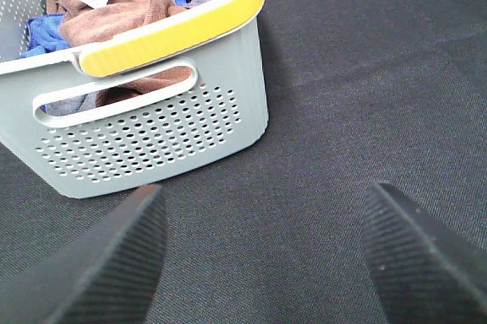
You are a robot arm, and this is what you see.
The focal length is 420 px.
finger-to-blue cloth @ 46,40 gap - 44.5 centimetres
